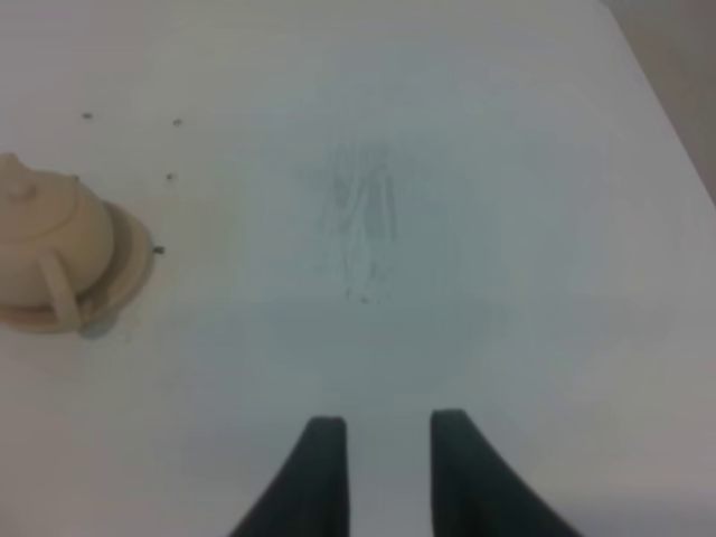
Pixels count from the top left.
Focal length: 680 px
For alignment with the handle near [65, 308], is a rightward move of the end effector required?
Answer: No.
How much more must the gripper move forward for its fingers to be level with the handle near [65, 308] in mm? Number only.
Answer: 252
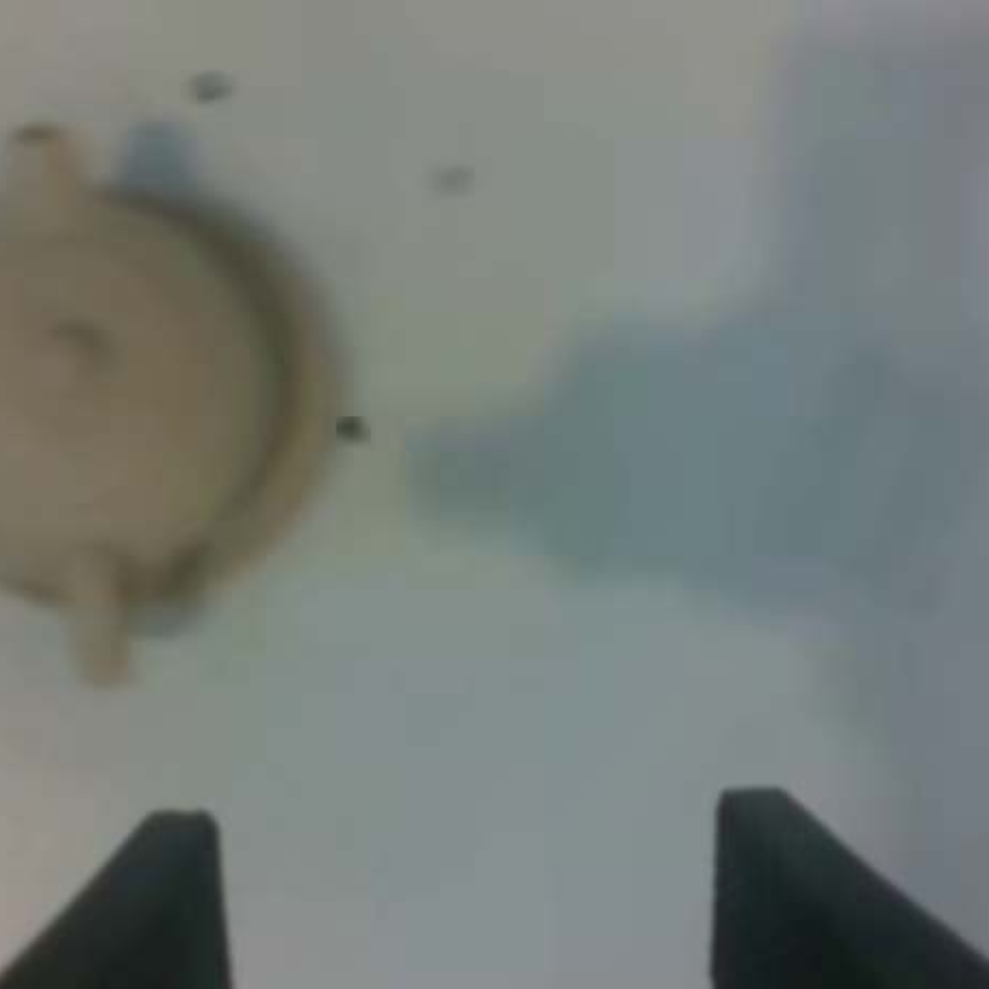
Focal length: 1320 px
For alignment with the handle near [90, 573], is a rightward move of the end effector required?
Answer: No.
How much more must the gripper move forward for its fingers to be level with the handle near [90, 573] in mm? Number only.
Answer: 166
